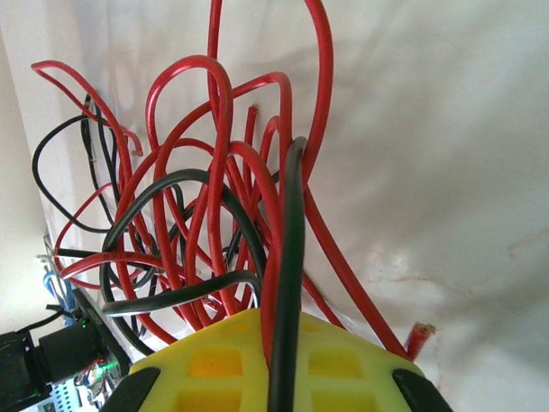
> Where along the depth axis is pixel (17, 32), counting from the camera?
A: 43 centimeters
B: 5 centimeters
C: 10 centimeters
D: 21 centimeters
A
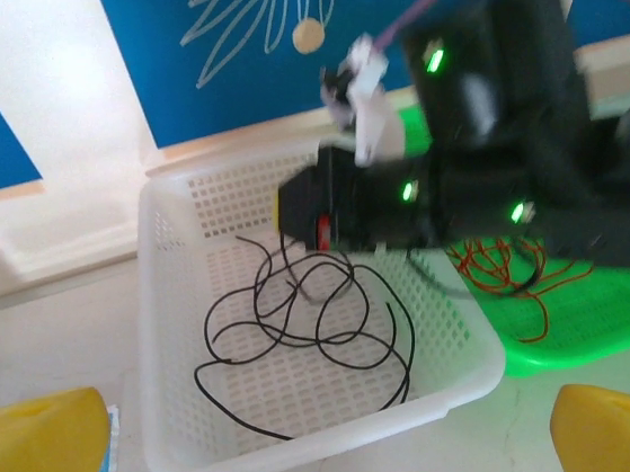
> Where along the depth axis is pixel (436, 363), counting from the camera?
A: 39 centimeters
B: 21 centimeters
A
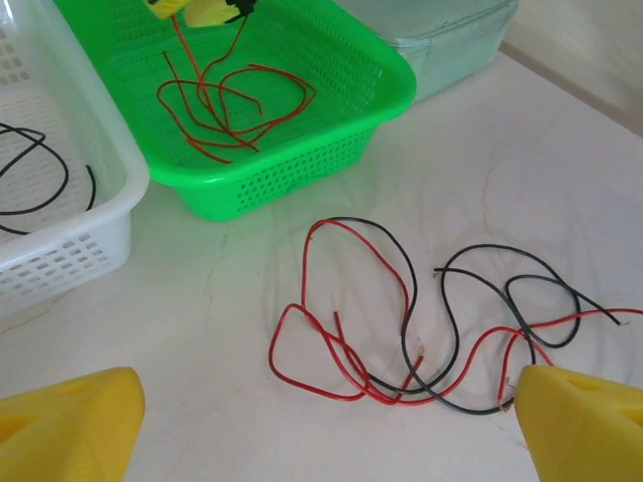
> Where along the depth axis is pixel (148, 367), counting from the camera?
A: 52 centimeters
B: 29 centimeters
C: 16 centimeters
B
